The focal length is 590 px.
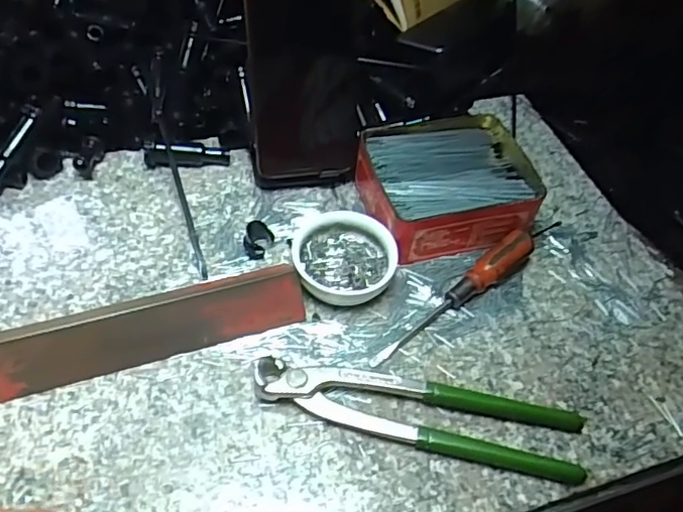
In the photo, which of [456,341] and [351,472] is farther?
[456,341]

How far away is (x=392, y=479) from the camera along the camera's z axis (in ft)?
1.122

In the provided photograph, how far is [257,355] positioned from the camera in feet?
1.265

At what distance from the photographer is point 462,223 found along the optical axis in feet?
1.406

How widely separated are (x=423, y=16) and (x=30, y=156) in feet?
1.184

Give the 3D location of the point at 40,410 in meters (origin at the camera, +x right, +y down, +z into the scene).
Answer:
(-0.178, 0.092, 0.349)

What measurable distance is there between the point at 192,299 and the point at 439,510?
0.196m

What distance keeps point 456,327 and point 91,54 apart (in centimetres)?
36.1

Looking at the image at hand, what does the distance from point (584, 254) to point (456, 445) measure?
0.677 ft

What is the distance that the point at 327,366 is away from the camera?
38.1 cm

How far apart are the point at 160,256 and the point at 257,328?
9.7 centimetres

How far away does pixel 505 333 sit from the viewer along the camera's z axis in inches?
16.27

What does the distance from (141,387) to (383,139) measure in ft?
0.844

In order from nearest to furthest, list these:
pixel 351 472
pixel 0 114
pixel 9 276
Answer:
pixel 351 472
pixel 9 276
pixel 0 114

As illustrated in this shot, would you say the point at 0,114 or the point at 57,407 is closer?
the point at 57,407

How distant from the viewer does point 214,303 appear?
1.255 feet

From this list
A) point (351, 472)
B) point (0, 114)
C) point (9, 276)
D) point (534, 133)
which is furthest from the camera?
point (534, 133)

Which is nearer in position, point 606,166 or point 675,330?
point 675,330

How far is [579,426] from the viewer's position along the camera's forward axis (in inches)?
14.65

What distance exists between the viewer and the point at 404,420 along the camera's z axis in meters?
0.367

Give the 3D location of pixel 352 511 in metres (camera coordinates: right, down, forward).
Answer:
(0.006, 0.143, 0.329)

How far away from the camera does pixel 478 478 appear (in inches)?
13.66

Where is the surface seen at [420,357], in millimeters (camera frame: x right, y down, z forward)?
(53, 68, 394)
